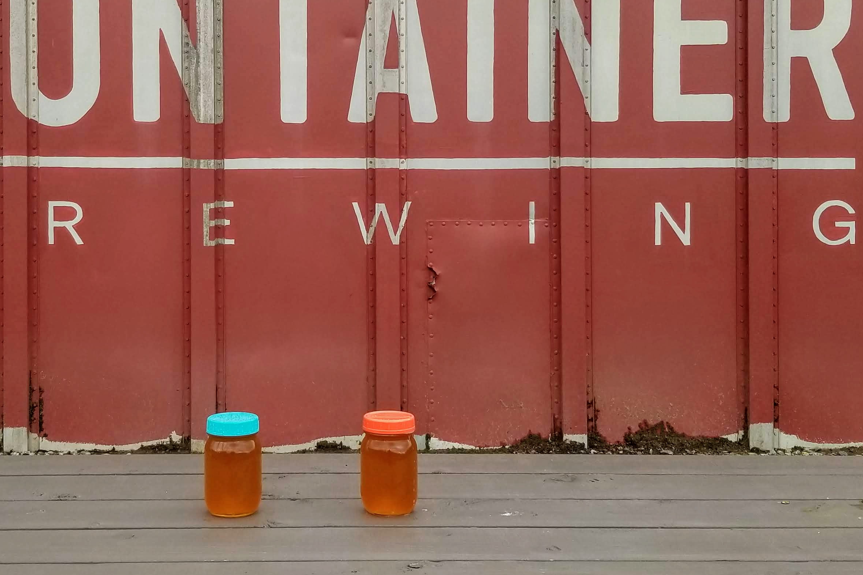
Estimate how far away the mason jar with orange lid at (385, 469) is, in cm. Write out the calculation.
Edge pixels: (390, 410), (389, 515)
Real size ≈ 15.9 cm
Size in the image = √((390 - 389)² + (515 - 410)²) = 105 px
Focal length ≈ 1110 px
Distance = focal length × real size / size in the image = 1110 × 15.9 / 105 = 168.1 cm
